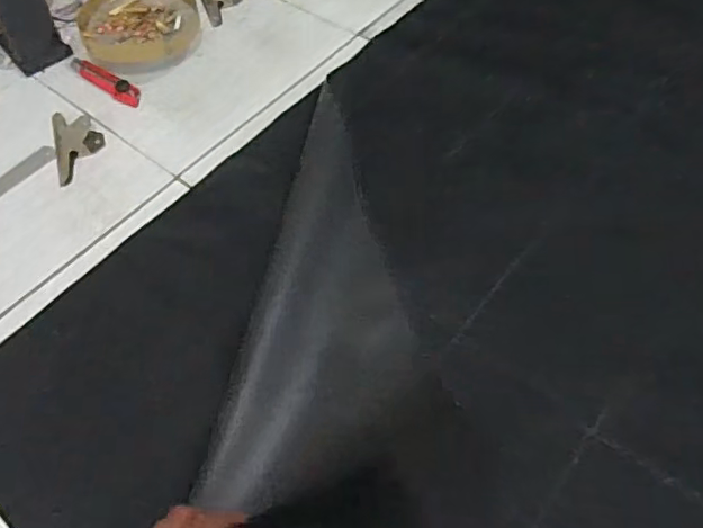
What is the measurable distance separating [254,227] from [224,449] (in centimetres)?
25.2

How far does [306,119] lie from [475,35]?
0.306 metres

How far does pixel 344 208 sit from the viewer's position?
2.585 feet

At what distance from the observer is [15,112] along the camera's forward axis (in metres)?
0.853

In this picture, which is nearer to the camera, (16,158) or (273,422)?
(273,422)

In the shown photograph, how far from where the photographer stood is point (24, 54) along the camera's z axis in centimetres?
88.7

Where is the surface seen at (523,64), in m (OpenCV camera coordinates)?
(0.233, -0.284, 0.972)

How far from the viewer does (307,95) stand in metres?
0.885

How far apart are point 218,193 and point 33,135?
28.9 centimetres

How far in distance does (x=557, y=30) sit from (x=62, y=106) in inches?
29.17

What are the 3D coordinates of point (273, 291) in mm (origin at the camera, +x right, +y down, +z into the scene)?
(-87, 28, 719)

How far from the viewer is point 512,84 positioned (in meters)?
0.942

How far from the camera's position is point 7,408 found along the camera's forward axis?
61.9 cm

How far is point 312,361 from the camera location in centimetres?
67.6

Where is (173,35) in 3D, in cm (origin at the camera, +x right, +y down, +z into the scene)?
(-26.4, -34.3, 92.5)

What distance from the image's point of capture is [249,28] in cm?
99.2

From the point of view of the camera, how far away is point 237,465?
2.033 feet

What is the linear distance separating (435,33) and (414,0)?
0.441 feet

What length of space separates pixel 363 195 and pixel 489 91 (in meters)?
0.258
